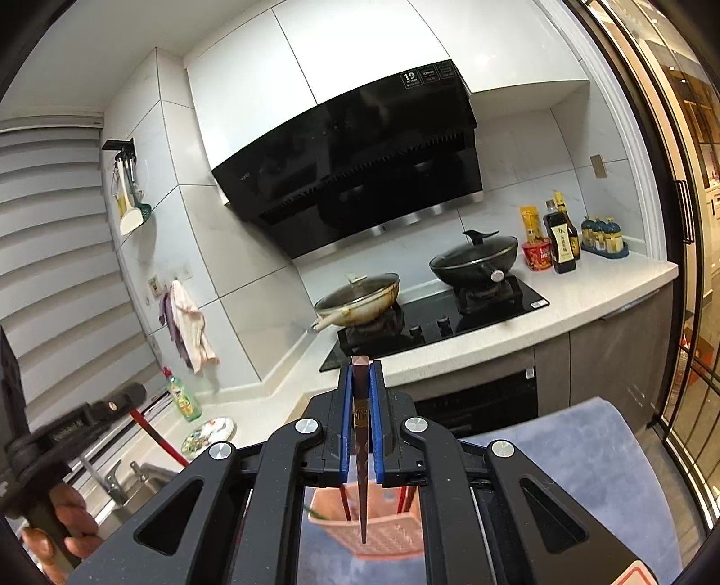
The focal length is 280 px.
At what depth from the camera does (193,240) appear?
2.406ft

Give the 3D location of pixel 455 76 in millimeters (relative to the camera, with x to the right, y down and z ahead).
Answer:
(280, -678, 594)

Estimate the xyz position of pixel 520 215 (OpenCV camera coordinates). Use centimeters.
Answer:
(70.2, -38.5, 105.2)

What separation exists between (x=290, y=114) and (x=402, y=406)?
0.938 metres

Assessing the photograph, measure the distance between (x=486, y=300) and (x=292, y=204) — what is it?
77.9 centimetres

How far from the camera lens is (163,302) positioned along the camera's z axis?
781mm

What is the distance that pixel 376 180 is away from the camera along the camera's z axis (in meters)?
0.980

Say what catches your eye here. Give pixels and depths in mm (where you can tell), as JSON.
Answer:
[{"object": "basket", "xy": [387, 536], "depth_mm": 261}, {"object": "dark brown chopstick", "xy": [361, 450]}, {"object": "blue-grey mat", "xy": [585, 473]}]

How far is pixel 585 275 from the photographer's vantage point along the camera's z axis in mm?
733

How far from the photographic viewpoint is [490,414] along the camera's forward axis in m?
0.732

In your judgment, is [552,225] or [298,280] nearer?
[552,225]

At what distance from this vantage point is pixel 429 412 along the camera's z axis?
0.766 m

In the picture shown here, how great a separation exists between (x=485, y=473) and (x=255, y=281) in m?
1.026

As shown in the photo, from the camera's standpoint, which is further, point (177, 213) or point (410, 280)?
point (410, 280)

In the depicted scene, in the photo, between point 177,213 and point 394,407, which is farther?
point 177,213

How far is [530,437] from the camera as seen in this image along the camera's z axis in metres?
0.396

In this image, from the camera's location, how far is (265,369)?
34.77 inches

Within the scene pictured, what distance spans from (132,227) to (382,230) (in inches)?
37.97
